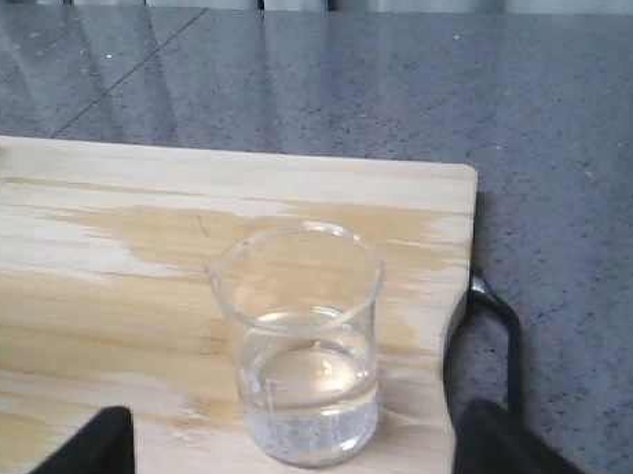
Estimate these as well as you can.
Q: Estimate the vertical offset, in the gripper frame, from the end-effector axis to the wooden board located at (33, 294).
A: down: 1.6 inches
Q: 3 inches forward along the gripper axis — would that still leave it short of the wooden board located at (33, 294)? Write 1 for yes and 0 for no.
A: 1
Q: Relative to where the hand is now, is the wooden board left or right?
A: left
